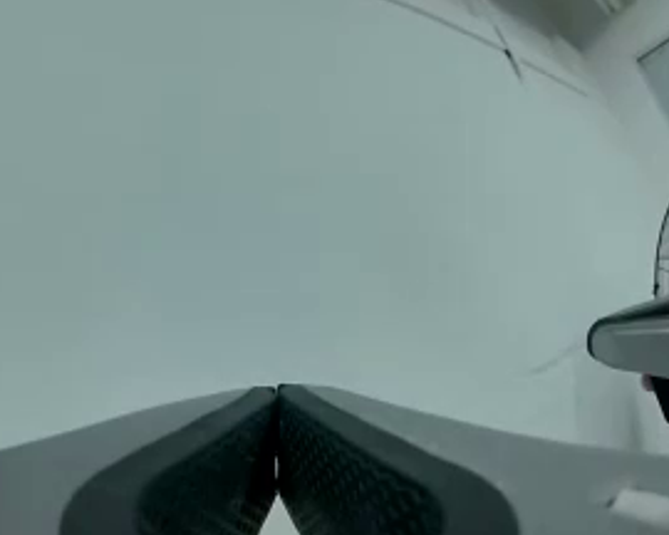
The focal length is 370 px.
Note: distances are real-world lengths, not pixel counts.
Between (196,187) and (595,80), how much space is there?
2.793 metres

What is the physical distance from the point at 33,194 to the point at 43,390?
25.8cm

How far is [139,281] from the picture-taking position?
46.4 centimetres

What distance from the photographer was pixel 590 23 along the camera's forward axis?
2.063 meters

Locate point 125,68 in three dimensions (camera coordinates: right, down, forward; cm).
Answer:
(-35.2, -33.0, 50.8)

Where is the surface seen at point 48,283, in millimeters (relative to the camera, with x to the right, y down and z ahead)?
(-358, 34, 397)

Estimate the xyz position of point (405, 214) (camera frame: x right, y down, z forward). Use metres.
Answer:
(0.148, -0.108, 0.772)

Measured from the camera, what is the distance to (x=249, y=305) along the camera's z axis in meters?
0.544

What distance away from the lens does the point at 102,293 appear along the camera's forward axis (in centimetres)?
43.4

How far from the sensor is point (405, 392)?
2.170 feet

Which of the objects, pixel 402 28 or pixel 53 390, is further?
pixel 402 28

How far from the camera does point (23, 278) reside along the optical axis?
0.380 m

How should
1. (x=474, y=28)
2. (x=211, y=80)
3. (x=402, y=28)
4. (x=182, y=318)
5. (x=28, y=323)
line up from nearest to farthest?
(x=28, y=323) → (x=182, y=318) → (x=211, y=80) → (x=402, y=28) → (x=474, y=28)

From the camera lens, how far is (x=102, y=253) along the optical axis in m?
0.443

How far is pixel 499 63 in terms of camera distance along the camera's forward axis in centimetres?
131.1

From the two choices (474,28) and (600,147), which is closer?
(474,28)

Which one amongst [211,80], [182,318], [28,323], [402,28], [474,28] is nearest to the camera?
[28,323]

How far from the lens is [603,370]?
3.583 ft

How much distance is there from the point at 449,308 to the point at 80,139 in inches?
29.03

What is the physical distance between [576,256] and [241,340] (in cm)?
113.0

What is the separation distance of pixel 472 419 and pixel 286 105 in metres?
0.723

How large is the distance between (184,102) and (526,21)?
83.62 inches

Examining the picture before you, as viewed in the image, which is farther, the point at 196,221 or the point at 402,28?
the point at 402,28
